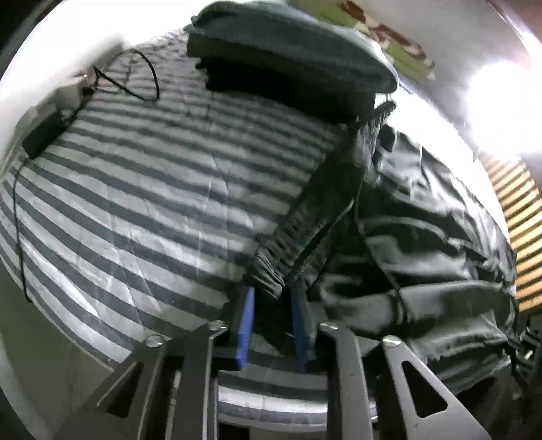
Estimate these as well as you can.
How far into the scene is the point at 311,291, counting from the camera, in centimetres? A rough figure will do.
15 centimetres
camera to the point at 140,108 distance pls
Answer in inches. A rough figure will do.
8 inches
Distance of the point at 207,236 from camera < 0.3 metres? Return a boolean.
true
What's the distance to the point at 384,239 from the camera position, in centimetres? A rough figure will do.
17 centimetres
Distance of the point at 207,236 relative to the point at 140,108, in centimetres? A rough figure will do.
20 centimetres
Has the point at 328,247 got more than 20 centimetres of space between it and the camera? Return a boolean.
false
